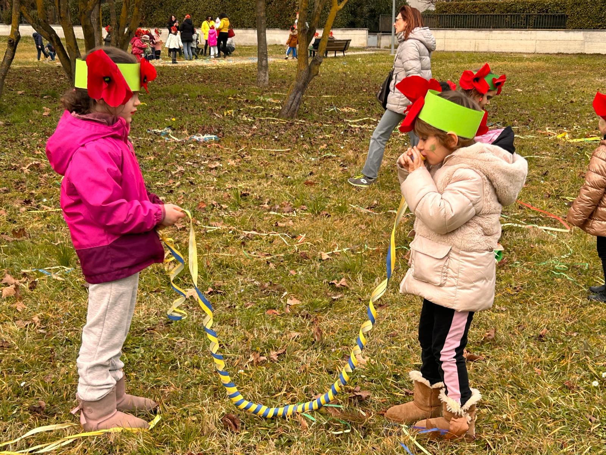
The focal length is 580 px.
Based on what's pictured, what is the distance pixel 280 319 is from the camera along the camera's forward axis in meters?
4.38

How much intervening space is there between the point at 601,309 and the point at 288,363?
98.5 inches

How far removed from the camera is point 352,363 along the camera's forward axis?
3141 mm

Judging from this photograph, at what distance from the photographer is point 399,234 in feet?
19.6

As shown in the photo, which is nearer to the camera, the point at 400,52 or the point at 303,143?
the point at 400,52

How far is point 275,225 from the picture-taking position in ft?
20.3

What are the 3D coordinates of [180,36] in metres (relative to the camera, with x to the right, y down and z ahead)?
(-5.64, -8.77, 26.84)

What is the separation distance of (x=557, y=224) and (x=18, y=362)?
531 cm

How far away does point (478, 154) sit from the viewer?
269 cm

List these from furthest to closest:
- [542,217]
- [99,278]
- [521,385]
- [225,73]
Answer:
[225,73], [542,217], [521,385], [99,278]

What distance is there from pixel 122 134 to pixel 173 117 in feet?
29.6

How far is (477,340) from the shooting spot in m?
4.08

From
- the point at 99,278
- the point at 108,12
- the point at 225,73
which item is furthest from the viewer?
the point at 108,12

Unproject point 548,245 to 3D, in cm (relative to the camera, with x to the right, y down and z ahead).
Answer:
(238, 17, 566)

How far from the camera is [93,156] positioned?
2684 millimetres

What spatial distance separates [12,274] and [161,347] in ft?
6.07

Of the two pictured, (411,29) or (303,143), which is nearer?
(411,29)

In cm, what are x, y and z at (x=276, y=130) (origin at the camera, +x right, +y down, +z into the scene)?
(-48, -178, 1071)

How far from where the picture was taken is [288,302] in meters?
4.61

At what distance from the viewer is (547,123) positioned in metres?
11.8

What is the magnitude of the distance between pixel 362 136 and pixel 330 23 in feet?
8.19

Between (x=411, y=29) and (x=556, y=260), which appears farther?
(x=411, y=29)

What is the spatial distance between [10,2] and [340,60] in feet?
55.3
